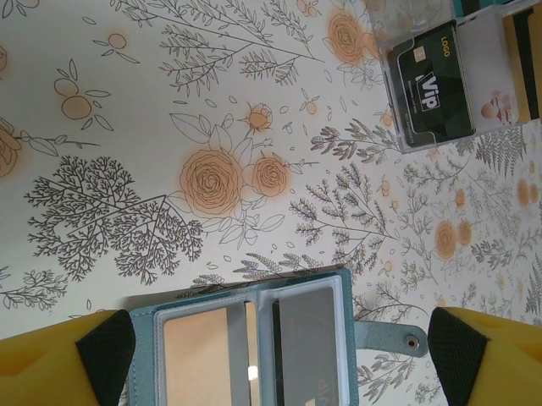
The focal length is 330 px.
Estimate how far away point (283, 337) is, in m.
0.205
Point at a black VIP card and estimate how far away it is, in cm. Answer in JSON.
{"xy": [434, 113], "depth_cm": 28.4}
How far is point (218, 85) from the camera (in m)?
0.203
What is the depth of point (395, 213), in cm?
29.3
